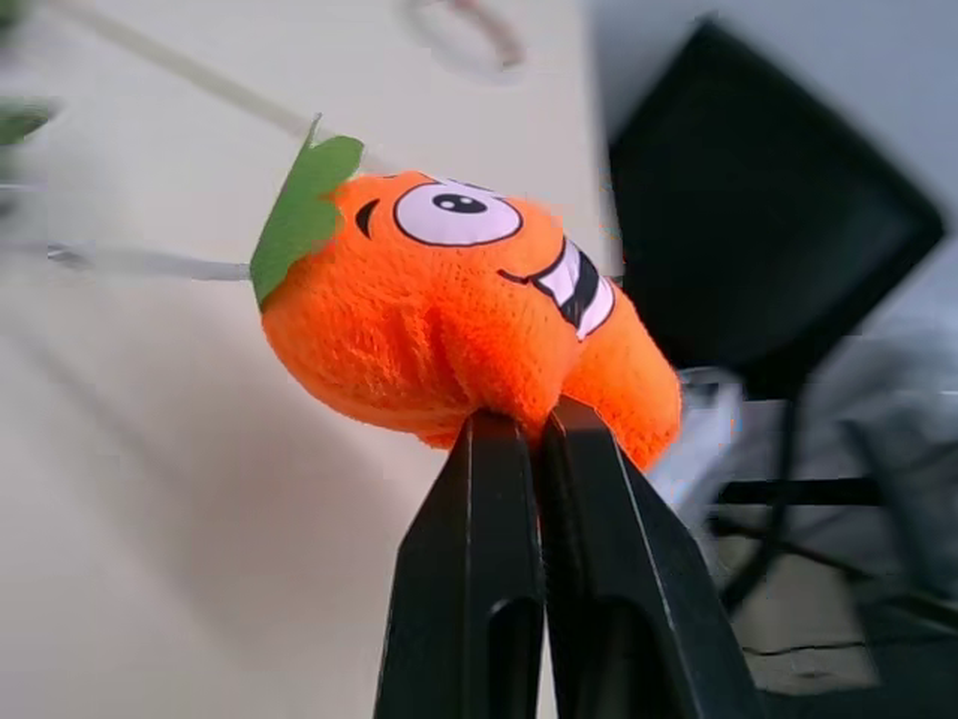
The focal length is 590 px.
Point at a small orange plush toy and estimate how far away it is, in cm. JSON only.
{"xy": [427, 300], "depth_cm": 9.7}
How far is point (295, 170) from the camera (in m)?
0.12
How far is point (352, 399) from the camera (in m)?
0.10
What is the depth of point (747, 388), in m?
0.88
